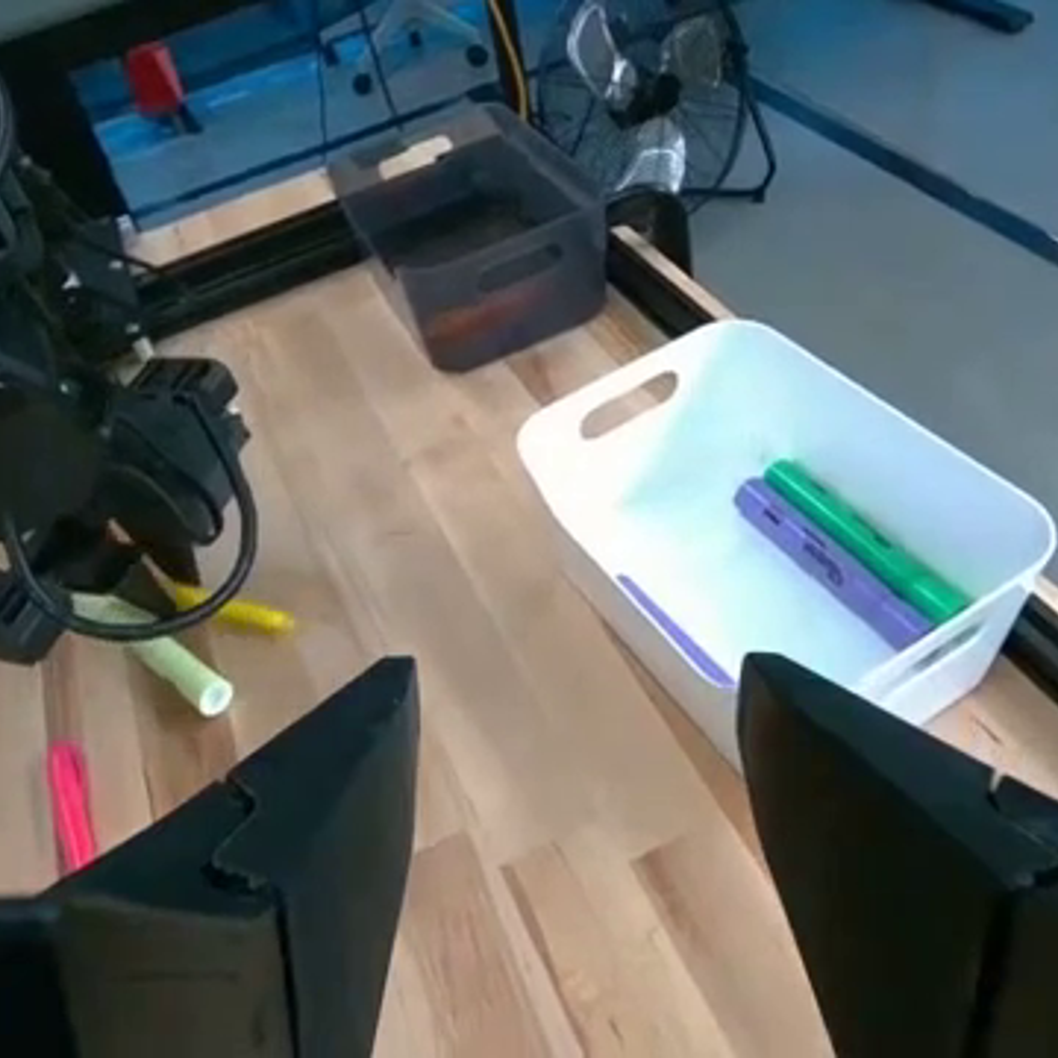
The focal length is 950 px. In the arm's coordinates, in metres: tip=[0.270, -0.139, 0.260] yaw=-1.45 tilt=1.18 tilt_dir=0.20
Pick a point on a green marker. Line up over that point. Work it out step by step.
Green marker: pixel (850, 530)
Going straight down, the gripper lands: below the image
Offset right in the image ≈ 0.105 m
Offset up in the image ≈ 0.247 m
Image right, in the arm's axes = (cos(yaw), sin(yaw)) = (cos(-1.45), sin(-1.45)) = (0.121, -0.993)
Image up, in the arm's axes = (-sin(yaw), cos(yaw)) = (0.993, 0.121)
Move = offset right × image right + offset up × image up = 0.105 × (0.121, -0.993) + 0.247 × (0.993, 0.121) = (0.258, -0.074) m
Target = tip + move = (0.270, -0.139) + (0.258, -0.074) = (0.528, -0.213) m
Length of the move = √(0.258² + (-0.074)²) = 0.268 m
Lined up to begin with (within 0.02 m)? 0.268 ≥ 0.02, so no
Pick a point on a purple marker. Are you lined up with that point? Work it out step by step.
Purple marker: pixel (765, 509)
Going straight down, the gripper lands: below the image
Offset right in the image ≈ 0.071 m
Offset up in the image ≈ 0.272 m
Image right, in the arm's axes = (cos(yaw), sin(yaw)) = (cos(-1.45), sin(-1.45)) = (0.121, -0.993)
Image up, in the arm's axes = (-sin(yaw), cos(yaw)) = (0.993, 0.121)
Move = offset right × image right + offset up × image up = 0.071 × (0.121, -0.993) + 0.272 × (0.993, 0.121) = (0.279, -0.038) m
Target = tip + move = (0.270, -0.139) + (0.279, -0.038) = (0.549, -0.177) m
Length of the move = √(0.279² + (-0.038)²) = 0.282 m
Lined up (within 0.02 m)? 0.282 ≥ 0.02, so no
